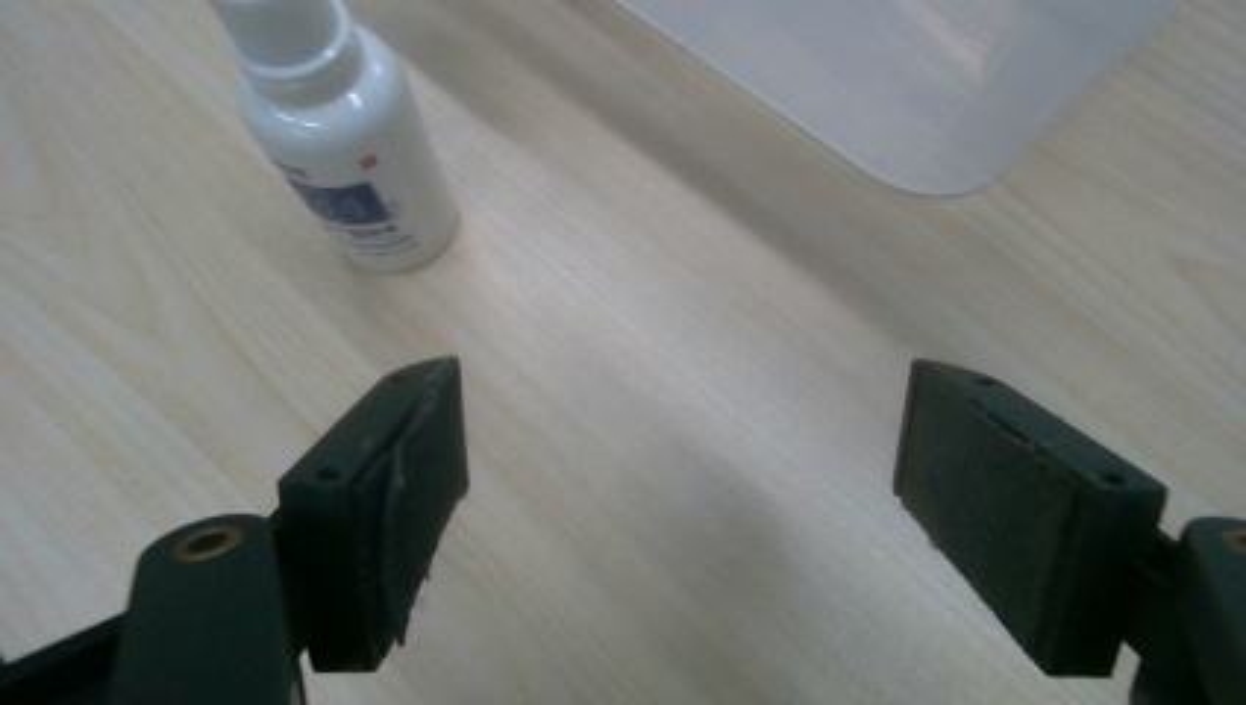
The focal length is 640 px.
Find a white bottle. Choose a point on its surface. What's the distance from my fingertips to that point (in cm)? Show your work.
Where the fingertips would meet: at (672, 389), depth: about 11.2 cm
White bottle: at (330, 113), depth: about 11.1 cm
Ahead = object depth - fingertip depth = 11.1 - 11.2 = -0.1 cm
Right of the fingertips: about -6.0 cm
Down from the fingertips: about -4.8 cm
Distance = sqrt(ahead^2 + right^2 + down^2) = sqrt((-0.1)^2 + (-6.0)^2 + (-4.8)^2) = 7.7 cm
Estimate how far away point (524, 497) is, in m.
0.14
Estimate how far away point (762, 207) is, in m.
0.17
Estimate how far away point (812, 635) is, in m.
0.13
